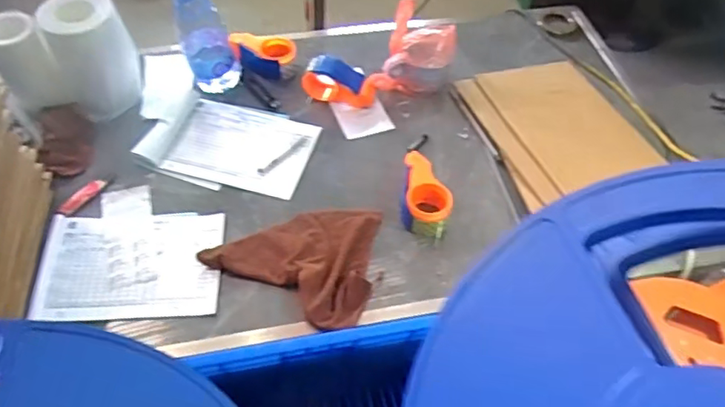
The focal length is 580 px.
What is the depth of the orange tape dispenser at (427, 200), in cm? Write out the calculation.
Edge pixels: (420, 152), (415, 233)
Real size ≈ 15.1 cm
Apparent size = √((420 − 415)² + (233 − 152)²) = 81 px
Distance = focal length × real size ÷ apparent size = 580 × 15.1 ÷ 81 = 108.1 cm
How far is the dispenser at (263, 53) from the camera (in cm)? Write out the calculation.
Edge pixels: (229, 44), (297, 50)
Real size ≈ 15.1 cm
Apparent size = √((297 − 229)² + (50 − 44)²) = 68 px
Distance = focal length × real size ÷ apparent size = 580 × 15.1 ÷ 68 = 128.8 cm
